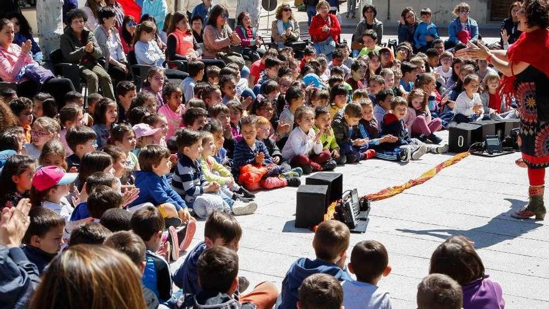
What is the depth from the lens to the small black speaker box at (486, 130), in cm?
1050.0
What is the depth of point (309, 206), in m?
6.91
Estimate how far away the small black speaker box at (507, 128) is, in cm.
1075.8
